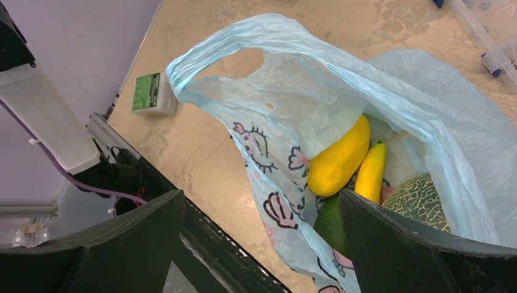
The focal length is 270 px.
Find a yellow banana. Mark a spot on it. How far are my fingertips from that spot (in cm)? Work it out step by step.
Where the fingertips would meet: pixel (260, 197), depth ≈ 14.8 cm
Yellow banana: pixel (372, 173), depth ≈ 32.4 cm
Ahead = object depth − fingertip depth = 32.4 − 14.8 = 17.6 cm
Right of the fingertips ≈ 13.6 cm
Down from the fingertips ≈ 0.2 cm
Straight-line distance = √(ahead² + right² + down²) = √(17.6² + 13.6² + 0.2²) = 22.2 cm
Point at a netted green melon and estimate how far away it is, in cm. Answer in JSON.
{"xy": [420, 200], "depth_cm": 23.2}
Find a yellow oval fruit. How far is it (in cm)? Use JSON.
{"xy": [339, 160], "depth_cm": 32.4}
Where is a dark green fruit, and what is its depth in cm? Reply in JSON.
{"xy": [332, 223], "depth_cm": 32.3}
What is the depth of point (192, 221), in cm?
49.0
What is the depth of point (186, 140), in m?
0.538
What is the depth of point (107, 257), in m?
0.074
